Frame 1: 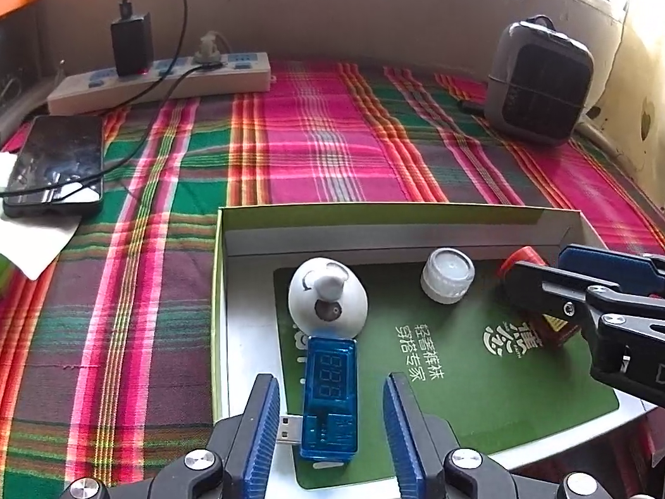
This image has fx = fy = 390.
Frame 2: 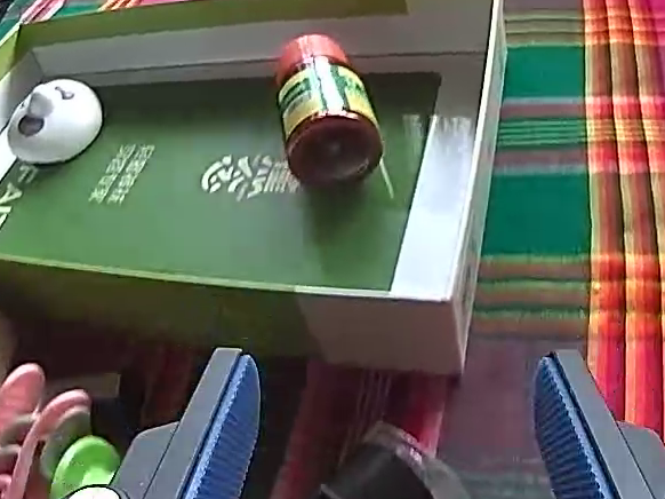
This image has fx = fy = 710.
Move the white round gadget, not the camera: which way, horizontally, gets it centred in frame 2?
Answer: right
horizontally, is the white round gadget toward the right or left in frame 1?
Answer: right
